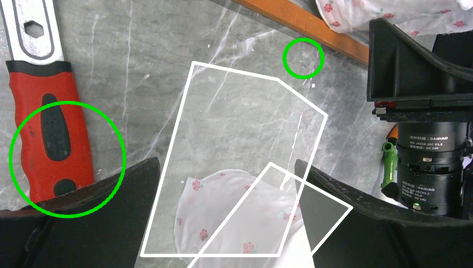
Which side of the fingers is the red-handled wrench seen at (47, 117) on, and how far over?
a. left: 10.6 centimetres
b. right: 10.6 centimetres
a
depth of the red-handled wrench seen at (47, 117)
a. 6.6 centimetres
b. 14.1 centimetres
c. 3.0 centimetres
b
